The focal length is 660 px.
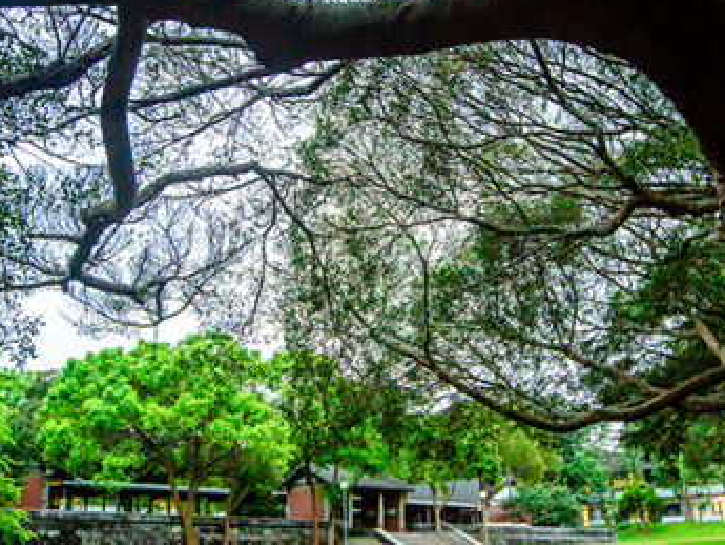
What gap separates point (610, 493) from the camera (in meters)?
40.9

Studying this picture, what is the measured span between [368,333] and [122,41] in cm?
405

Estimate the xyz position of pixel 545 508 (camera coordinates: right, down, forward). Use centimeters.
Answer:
(968, 1247, 3550)

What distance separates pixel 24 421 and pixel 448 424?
1038 inches

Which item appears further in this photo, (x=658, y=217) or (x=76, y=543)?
(x=76, y=543)

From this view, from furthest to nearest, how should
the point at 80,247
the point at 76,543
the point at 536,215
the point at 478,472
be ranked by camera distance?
the point at 478,472 → the point at 76,543 → the point at 536,215 → the point at 80,247

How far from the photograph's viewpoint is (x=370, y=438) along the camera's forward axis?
723 cm

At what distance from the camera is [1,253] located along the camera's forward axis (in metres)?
4.84

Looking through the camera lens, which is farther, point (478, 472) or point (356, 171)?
point (478, 472)

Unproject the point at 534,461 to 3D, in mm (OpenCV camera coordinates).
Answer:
(7812, 8579, 30330)

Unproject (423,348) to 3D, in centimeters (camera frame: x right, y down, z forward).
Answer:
(58, 72, 631)

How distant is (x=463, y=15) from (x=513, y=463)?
97.5 ft

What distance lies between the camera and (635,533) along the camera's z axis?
1345 inches

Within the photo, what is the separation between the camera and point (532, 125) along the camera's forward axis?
6.05 metres

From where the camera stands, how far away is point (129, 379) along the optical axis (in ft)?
60.2

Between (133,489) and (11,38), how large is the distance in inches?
890

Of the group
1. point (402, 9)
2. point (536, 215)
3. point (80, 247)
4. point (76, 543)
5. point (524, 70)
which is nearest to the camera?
point (402, 9)

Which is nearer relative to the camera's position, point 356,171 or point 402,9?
point 402,9

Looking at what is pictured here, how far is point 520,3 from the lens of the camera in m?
2.23

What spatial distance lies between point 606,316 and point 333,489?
17408 millimetres

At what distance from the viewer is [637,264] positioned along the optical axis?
6.58 metres

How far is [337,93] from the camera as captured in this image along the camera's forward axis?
17.1 feet

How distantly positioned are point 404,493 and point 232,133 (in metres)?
27.8
